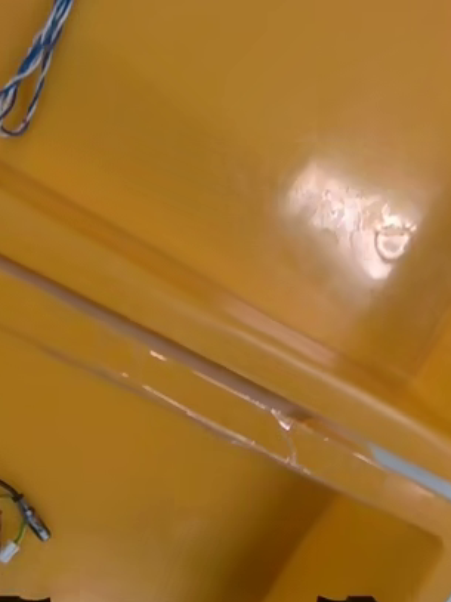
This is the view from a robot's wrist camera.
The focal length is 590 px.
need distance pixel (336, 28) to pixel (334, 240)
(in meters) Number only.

0.082

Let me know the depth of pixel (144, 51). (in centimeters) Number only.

21.1

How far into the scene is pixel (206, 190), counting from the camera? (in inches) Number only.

9.0

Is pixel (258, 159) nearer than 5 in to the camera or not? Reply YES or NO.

NO

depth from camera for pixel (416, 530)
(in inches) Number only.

9.4

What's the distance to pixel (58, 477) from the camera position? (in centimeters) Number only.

23.4

